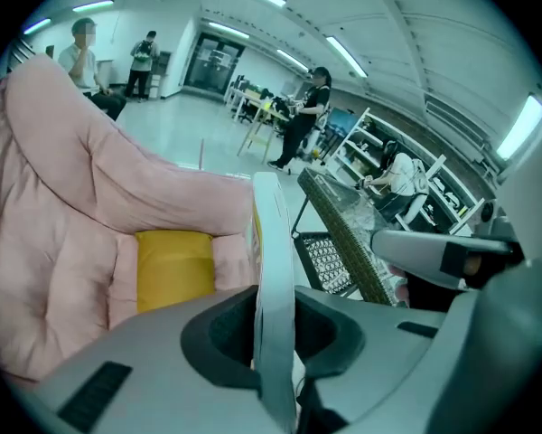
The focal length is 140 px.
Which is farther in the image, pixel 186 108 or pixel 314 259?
pixel 186 108

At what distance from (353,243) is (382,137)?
3935mm

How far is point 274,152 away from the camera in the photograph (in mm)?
2666

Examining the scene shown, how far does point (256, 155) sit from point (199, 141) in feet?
2.933

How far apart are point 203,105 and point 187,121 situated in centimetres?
205.5

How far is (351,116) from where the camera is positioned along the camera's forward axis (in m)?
2.854

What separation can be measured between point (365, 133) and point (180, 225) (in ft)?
12.175

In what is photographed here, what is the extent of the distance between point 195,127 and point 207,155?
3.230 feet

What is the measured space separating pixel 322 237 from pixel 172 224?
0.808m

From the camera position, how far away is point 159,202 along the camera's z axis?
236 mm

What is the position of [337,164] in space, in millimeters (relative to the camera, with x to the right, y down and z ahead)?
(1939, -1546, 3625)

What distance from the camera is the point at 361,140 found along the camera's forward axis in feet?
9.607

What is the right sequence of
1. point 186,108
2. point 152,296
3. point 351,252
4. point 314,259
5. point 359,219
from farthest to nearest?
point 186,108
point 314,259
point 359,219
point 351,252
point 152,296

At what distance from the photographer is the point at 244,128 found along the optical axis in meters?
2.931

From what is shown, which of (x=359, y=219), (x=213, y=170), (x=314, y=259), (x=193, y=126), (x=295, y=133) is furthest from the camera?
(x=193, y=126)

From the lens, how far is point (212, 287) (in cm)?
28.1

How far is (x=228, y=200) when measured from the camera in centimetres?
32.9

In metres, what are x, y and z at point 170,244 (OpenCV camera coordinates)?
(-0.225, 0.062, 0.261)

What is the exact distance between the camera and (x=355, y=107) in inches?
120.05

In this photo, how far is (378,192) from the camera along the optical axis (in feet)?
8.217

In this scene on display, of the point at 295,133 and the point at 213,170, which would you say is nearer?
the point at 213,170

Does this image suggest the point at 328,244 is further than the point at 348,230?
Yes

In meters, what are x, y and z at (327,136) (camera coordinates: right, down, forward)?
(1.762, -2.496, 3.737)
